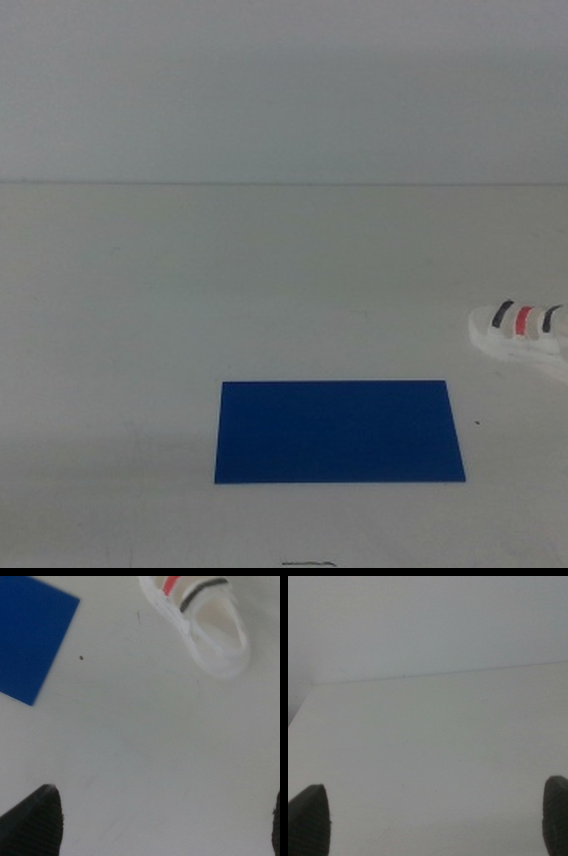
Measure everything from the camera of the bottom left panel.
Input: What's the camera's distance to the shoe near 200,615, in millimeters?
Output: About 303mm from the camera.
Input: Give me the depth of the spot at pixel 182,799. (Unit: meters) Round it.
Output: It's about 0.32m away.
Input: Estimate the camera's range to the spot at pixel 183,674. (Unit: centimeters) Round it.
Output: That's 31cm.
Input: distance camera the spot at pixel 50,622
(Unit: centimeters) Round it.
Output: The camera is 31cm from the spot at pixel 50,622.
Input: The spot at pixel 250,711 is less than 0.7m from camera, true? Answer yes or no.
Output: Yes.
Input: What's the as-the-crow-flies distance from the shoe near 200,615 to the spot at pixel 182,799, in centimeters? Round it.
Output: About 16cm apart.
